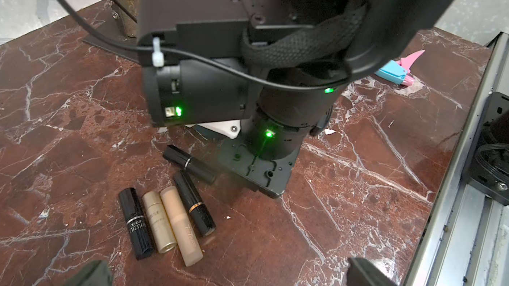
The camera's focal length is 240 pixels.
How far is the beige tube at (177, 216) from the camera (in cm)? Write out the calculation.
Real span ≈ 8.4 cm
Edges: (166, 187), (195, 262)
Span in the image = sqrt((195 - 166)^2 + (262 - 187)^2) = 80 px
Depth = focal length * real span / span in the image = 240 * 8.4 / 80 = 25.2 cm
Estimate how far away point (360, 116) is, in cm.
38.4
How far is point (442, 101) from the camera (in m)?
0.41
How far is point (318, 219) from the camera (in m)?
0.29
